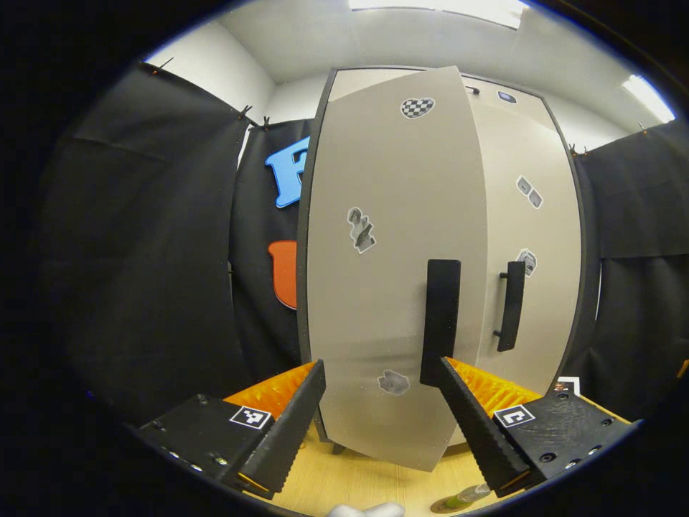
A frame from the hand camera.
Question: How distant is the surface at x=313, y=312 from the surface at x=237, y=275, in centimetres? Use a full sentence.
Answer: Between the surface at x=237, y=275 and the surface at x=313, y=312, the distance is 69 centimeters.

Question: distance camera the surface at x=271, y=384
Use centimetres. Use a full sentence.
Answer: The estimated depth of the surface at x=271, y=384 from the camera is 10 centimeters.

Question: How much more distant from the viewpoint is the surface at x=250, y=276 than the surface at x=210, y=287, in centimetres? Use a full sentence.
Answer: Behind the surface at x=210, y=287, at a greater camera distance, sits the surface at x=250, y=276, by 14 centimeters.

